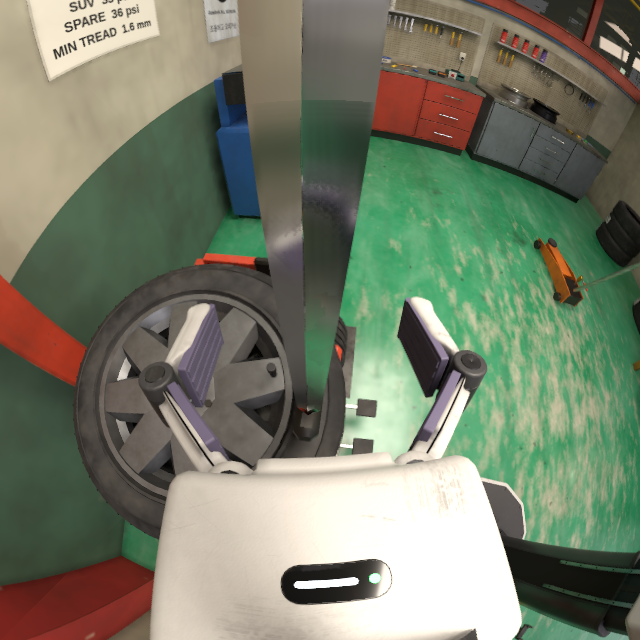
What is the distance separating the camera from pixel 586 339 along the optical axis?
1.475 m

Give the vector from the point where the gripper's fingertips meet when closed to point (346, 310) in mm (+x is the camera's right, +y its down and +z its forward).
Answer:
(148, -52, 1375)

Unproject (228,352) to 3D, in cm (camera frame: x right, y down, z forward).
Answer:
(-16.5, 5.9, 48.6)

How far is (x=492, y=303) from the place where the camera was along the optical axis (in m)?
1.581

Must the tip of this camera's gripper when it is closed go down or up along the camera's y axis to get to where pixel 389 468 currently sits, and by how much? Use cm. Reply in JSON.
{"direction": "down", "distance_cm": 3.1}

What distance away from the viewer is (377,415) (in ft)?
4.072

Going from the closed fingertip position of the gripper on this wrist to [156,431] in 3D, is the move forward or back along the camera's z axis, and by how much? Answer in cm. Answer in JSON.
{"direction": "forward", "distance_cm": 27.0}

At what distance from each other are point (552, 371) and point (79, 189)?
2.523 m

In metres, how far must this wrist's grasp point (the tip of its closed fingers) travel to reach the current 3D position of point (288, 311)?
0.013

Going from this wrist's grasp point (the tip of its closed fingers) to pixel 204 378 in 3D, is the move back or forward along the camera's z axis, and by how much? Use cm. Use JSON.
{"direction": "back", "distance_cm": 2.7}

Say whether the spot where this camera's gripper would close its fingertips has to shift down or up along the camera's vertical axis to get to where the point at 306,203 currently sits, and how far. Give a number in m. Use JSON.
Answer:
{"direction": "up", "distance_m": 0.032}

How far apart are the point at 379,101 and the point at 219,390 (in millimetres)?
3036

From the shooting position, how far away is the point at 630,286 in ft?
6.063

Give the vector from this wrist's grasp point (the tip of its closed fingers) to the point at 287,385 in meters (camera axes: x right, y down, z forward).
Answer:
(-0.049, 0.107, 0.315)

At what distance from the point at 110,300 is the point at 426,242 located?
1.872 metres

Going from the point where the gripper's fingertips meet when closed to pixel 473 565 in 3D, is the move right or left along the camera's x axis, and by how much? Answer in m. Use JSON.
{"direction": "right", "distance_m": 0.033}

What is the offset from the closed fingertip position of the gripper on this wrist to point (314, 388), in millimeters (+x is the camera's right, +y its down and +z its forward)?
(0, 59, 104)

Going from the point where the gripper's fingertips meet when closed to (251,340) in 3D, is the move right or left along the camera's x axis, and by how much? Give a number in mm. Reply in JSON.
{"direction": "left", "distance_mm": 123}

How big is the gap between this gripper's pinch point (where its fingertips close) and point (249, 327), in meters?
0.391

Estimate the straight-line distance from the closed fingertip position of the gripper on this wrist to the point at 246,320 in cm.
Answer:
39.9
